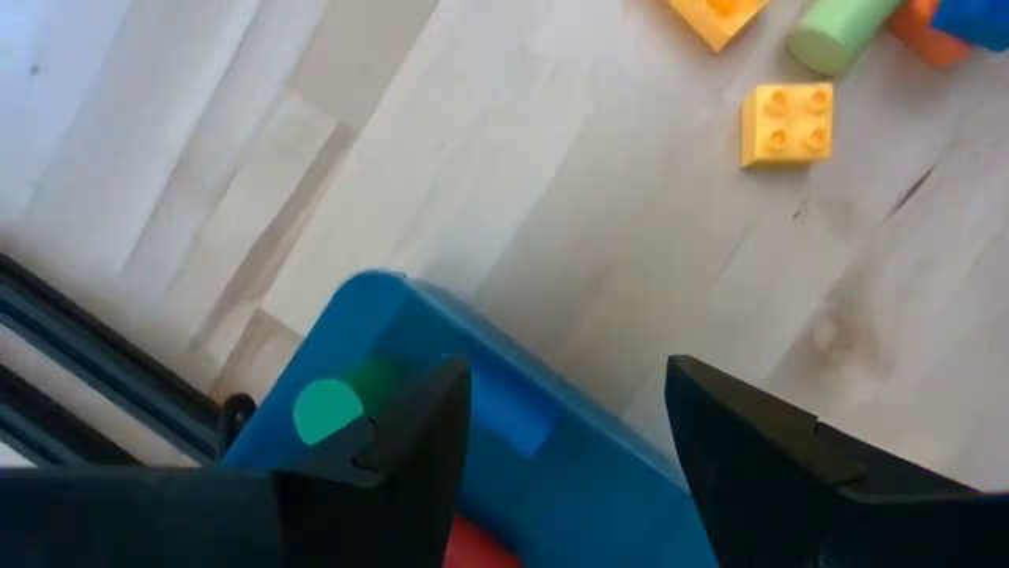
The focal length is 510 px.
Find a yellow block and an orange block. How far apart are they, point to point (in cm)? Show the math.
Yellow block: at (785, 109), depth ~ 21.9 cm
Orange block: at (940, 49), depth ~ 22.2 cm
Offset in the image plane ~ 7.6 cm
Depth offset = 22.2 - 21.9 = 0.3 cm
Total distance = sqrt(offset in the image plane**2 + depth offset**2) = sqrt(7.6**2 + 0.3**2) = 7.6 cm
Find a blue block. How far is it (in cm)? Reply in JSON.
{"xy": [971, 26], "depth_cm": 19.7}
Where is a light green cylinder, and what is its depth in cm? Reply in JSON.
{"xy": [839, 24], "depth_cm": 20.8}
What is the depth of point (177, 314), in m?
0.28
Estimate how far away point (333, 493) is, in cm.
4.5
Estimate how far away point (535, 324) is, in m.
0.26
